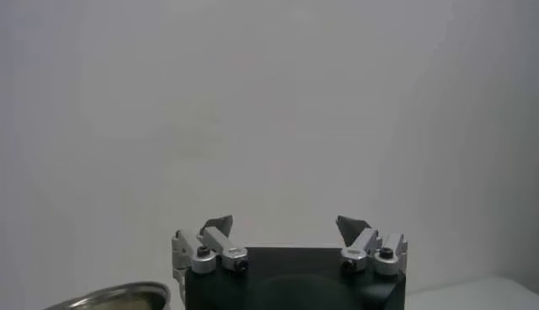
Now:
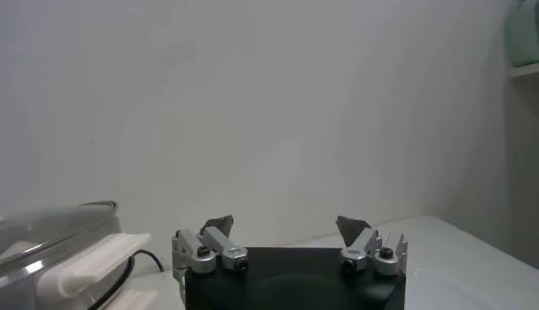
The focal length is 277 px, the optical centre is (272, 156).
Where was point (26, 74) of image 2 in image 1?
[83, 143]
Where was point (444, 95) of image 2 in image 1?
[503, 141]
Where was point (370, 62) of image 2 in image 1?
[415, 112]
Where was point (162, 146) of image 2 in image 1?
[204, 207]
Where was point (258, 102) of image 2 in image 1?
[300, 159]
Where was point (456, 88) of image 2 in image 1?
[517, 132]
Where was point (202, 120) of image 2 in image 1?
[244, 180]
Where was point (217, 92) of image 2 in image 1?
[258, 150]
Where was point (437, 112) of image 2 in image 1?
[497, 160]
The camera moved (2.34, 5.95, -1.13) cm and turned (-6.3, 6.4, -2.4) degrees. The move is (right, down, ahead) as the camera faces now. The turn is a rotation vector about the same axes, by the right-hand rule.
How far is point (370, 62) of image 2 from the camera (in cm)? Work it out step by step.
Same point in image 1: (415, 112)
Lens distortion: small
Corrected for the turn = (415, 112) rotated by (6.3, -6.4, 2.4) degrees = (383, 88)
Parallax in y = 88 − 62 = 26 px
Pixels from centre = 88 − 156 = -68 px
Depth = (focal length × move down − pixels from centre × move ahead) / parallax = (277 × 5.95 − (-68) × (-1.13)) / 26 = (1648.15 − 76.84) / 26 = 1571.31 / 26 = 60.4 cm
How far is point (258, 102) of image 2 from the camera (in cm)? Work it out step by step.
Same point in image 1: (300, 159)
Lens distortion: small
Corrected for the turn = (300, 159) rotated by (6.3, -6.4, 2.4) degrees = (269, 129)
Parallax in y = 129 − 102 = 27 px
Pixels from centre = 129 − 156 = -27 px
Depth = (focal length × move down − pixels from centre × move ahead) / parallax = (277 × 5.95 − (-27) × (-1.13)) / 27 = (1648.15 − 30.51) / 27 = 1617.64 / 27 = 59.9 cm
